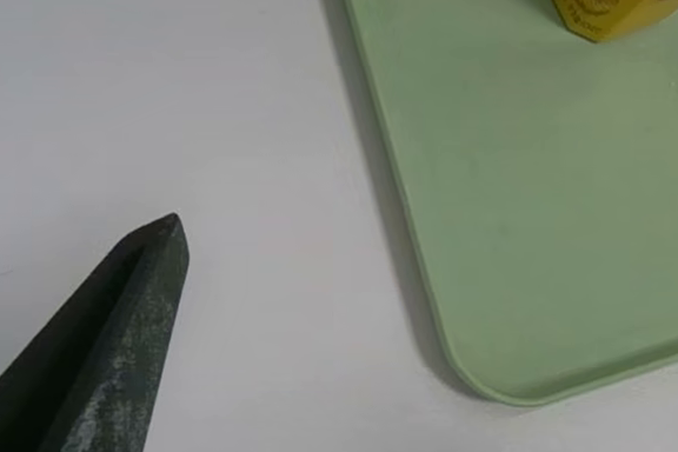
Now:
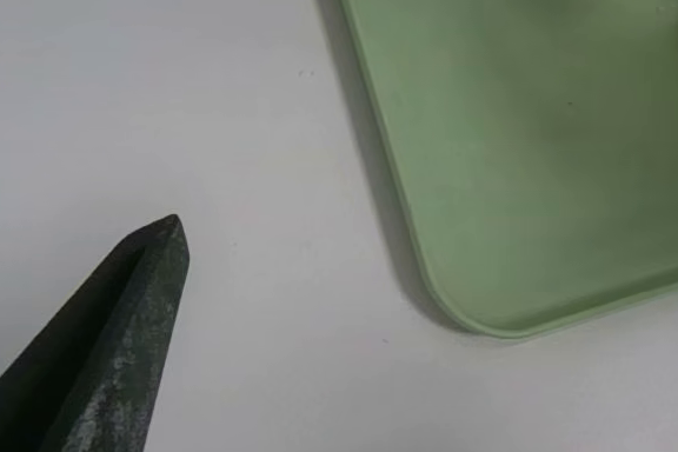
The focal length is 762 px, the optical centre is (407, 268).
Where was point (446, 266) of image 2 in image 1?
[463, 332]
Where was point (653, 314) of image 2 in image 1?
[664, 380]
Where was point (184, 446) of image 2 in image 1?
out of view
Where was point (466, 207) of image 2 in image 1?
[483, 275]
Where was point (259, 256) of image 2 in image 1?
[284, 321]
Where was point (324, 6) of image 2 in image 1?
[349, 82]
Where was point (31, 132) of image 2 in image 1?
[72, 202]
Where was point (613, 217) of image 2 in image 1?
[625, 285]
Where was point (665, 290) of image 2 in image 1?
[675, 357]
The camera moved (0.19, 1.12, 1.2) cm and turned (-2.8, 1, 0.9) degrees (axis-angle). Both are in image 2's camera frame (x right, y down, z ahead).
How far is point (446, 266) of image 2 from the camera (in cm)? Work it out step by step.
Match in image 1: (463, 332)
Lens distortion: small
With the camera's turn undone = (463, 332) rotated by (2.8, -1, -0.9) degrees = (450, 294)
Shift in y = 294 − 266 = 28 px
Pixels from centre = 294 − 268 = 26 px
Depth = (focal length × move down − pixels from centre × move ahead) ÷ shift = (762 × 1.12 − 26 × 1.2) ÷ 28 = (853.44 − 31.2) ÷ 28 = 822.24 ÷ 28 = 29.4 cm
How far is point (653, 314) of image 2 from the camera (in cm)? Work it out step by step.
Match in image 1: (664, 380)
Lens distortion: small
With the camera's turn undone = (664, 380) rotated by (2.8, -1, -0.9) degrees = (649, 338)
Shift in y = 338 − 314 = 24 px
Pixels from centre = 338 − 268 = 70 px
Depth = (focal length × move down − pixels from centre × move ahead) ÷ shift = (762 × 1.12 − 70 × 1.2) ÷ 24 = (853.44 − 84) ÷ 24 = 769.44 ÷ 24 = 32.1 cm
